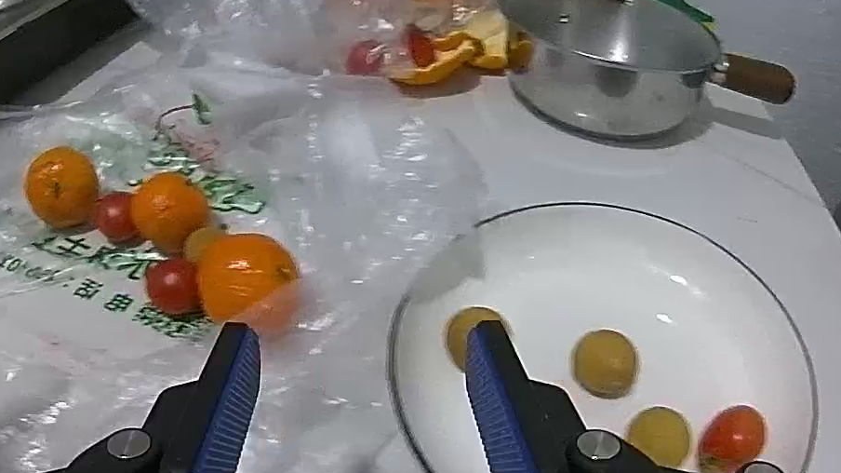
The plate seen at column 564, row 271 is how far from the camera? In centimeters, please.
25.7 cm.

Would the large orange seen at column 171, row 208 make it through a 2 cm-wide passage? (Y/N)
N.

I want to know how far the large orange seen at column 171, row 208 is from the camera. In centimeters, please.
26.9 cm.

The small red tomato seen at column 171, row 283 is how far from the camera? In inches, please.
9.6 in.

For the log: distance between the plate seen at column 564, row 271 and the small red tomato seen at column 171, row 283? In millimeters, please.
181 mm.

